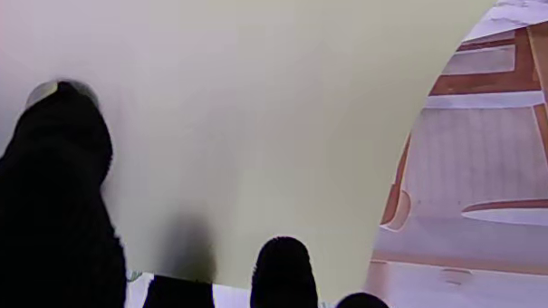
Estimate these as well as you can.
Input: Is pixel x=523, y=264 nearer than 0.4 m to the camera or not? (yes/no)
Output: No.
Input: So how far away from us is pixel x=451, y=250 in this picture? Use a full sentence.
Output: The range from the camera to pixel x=451, y=250 is 0.578 m.
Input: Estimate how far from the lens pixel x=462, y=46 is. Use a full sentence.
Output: The distance from the camera to pixel x=462, y=46 comes out to 0.577 m.
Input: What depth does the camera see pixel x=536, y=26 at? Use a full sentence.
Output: Pixel x=536, y=26 is at a depth of 0.541 m.
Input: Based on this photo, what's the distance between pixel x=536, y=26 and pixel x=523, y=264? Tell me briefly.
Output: Straight-line distance, pixel x=536, y=26 to pixel x=523, y=264: 0.230 m.
